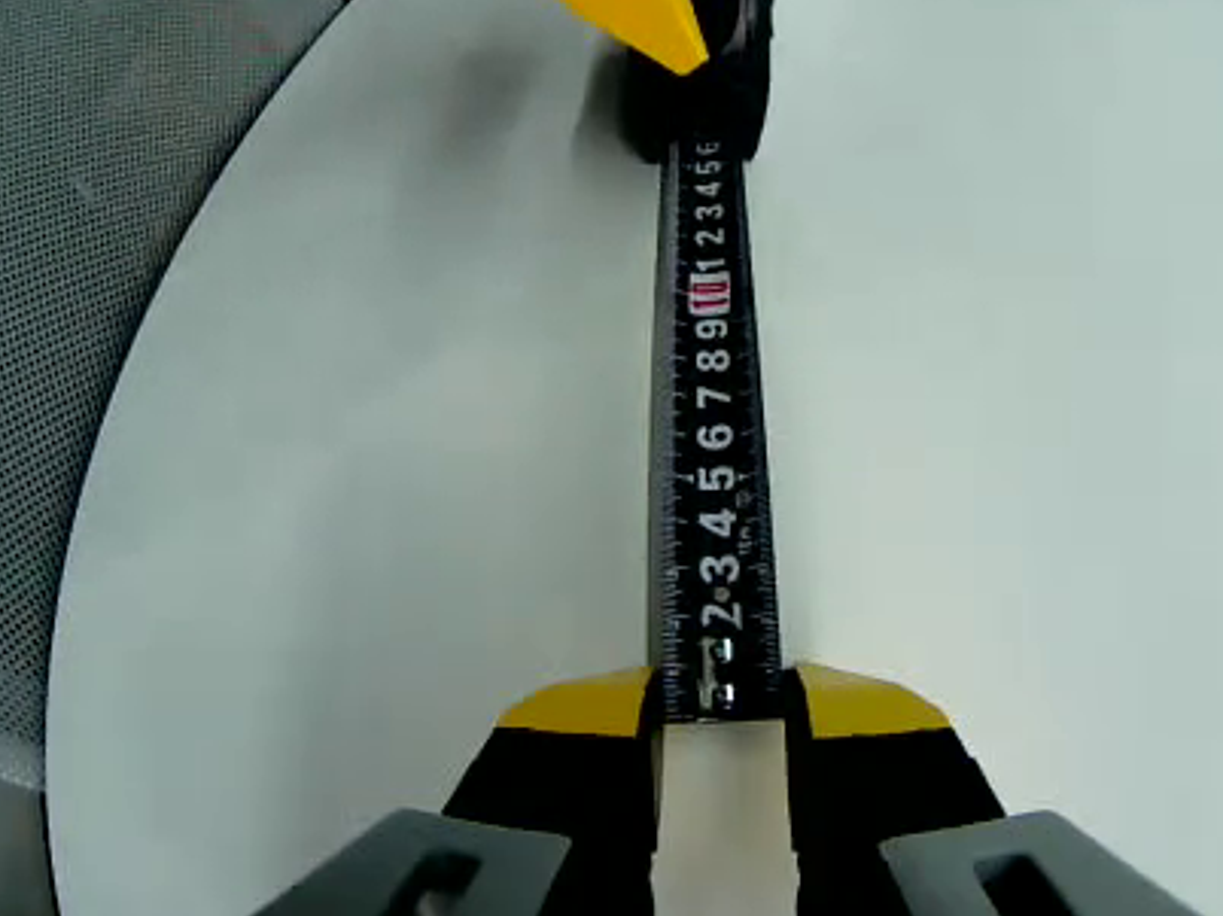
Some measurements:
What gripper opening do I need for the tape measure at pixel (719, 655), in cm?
Around 2.4 centimetres across.
